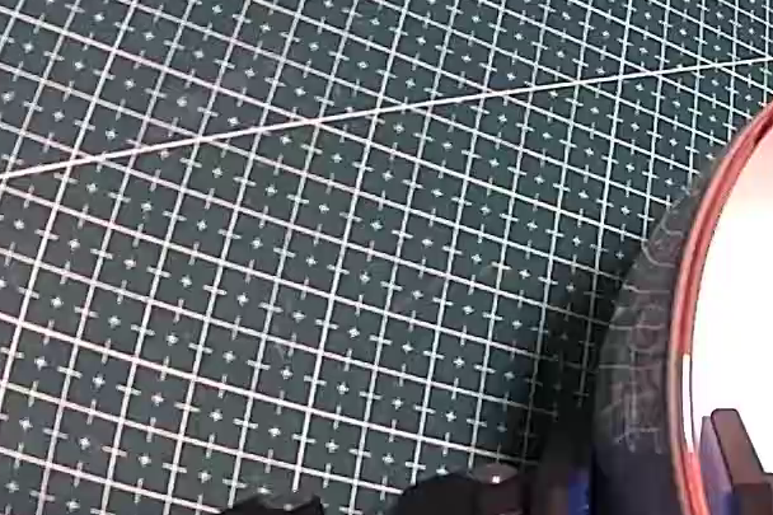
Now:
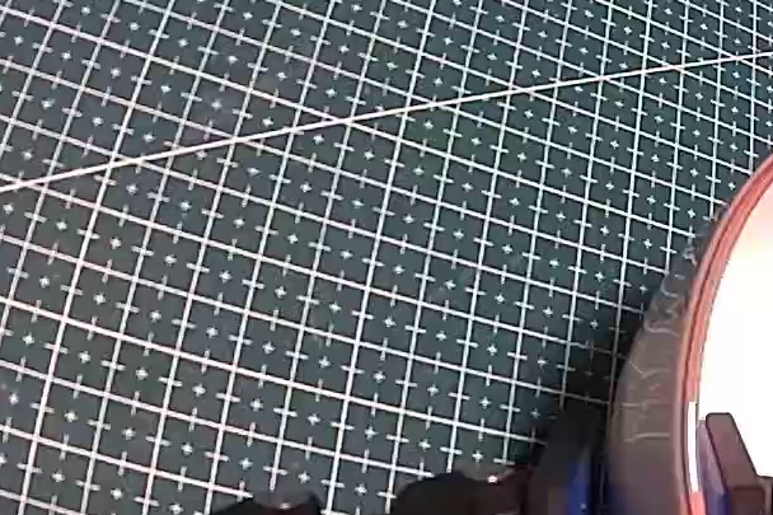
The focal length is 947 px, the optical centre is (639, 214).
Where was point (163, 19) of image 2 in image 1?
[129, 11]
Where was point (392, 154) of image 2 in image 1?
[361, 157]
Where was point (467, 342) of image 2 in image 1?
[433, 354]
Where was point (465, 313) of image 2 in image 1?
[432, 324]
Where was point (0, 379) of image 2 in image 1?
out of view
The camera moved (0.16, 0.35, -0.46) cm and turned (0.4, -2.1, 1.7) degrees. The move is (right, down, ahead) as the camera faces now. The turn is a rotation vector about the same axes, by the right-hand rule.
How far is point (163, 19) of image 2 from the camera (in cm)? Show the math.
Match in image 1: (129, 11)
Lens distortion: too large to triangulate
Depth ~ 15.1 cm
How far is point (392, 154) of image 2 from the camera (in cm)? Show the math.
Match in image 1: (361, 157)
Lens distortion: too large to triangulate
Depth ~ 16.7 cm
